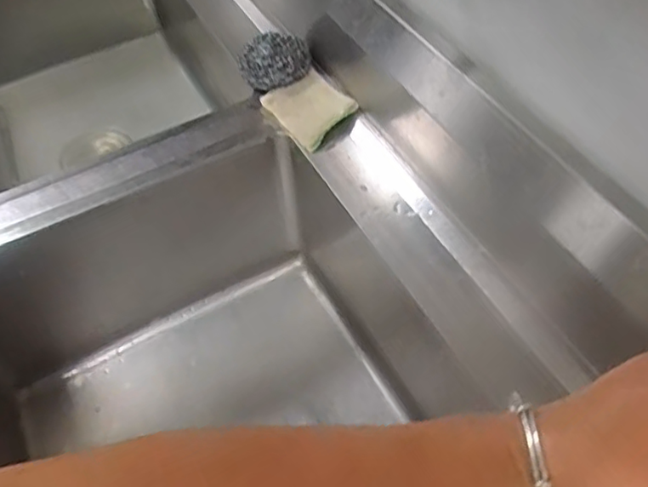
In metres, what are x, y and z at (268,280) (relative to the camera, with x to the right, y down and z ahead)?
(-0.077, 0.051, 0.830)

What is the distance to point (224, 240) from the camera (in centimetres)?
76.7

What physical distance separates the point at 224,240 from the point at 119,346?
19.6cm

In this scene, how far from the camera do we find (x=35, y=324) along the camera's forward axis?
700mm

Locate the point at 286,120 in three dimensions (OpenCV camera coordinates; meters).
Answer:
(-0.042, -0.137, 0.664)

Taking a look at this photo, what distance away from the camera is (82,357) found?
2.536 feet

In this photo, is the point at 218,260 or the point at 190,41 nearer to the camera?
the point at 218,260

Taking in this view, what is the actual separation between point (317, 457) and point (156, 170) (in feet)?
1.57

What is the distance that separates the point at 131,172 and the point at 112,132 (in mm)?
388

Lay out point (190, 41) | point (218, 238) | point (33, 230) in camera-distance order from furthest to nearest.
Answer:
point (190, 41)
point (218, 238)
point (33, 230)

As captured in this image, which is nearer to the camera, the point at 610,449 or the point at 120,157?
the point at 610,449

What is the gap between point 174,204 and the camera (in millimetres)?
679

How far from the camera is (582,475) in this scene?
0.24 m

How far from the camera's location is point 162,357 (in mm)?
782

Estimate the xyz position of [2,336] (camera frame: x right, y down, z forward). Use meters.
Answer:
(-0.367, 0.106, 0.685)

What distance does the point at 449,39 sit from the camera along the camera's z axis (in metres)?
0.57

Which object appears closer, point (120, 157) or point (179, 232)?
point (120, 157)

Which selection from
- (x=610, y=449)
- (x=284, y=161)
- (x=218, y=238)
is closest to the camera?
(x=610, y=449)

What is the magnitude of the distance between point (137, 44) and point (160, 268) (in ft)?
1.81

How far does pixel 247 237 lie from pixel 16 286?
0.898 ft

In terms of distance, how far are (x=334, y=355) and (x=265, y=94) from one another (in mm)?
338

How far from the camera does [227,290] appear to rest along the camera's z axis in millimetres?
822

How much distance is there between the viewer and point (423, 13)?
0.56 metres
